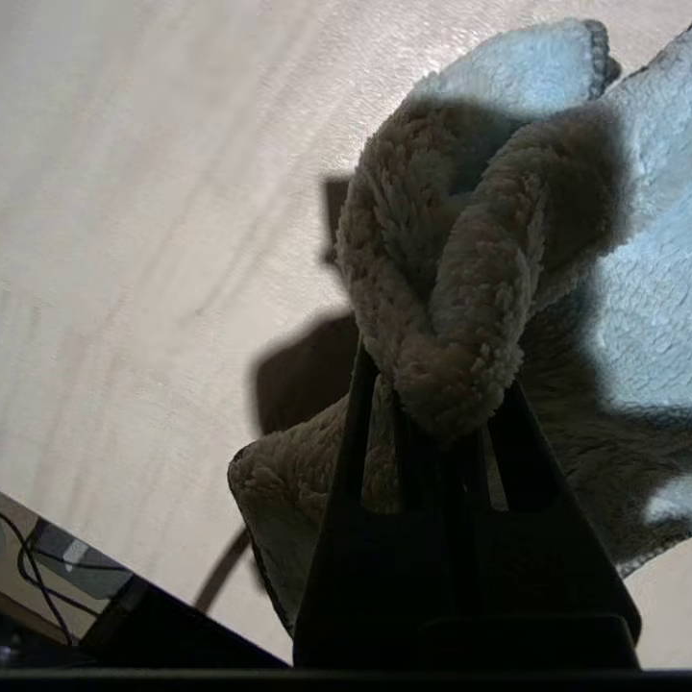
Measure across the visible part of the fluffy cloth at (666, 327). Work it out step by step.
Physical size ≈ 13.2 cm
Edges: (666, 49), (666, 548)
Size in pixels = 548 - 49 = 499 px
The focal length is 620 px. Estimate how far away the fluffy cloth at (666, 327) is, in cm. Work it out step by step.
Distance from the camera = focal length * physical size / size in pixels = 620 * 13.2 / 499 = 16.4 cm
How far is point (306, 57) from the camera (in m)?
0.181
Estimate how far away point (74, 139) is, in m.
0.194
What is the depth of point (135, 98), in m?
0.189
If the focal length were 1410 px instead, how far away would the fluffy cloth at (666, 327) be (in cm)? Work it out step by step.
Distance from the camera = focal length * physical size / size in pixels = 1410 * 13.2 / 499 = 37.3 cm
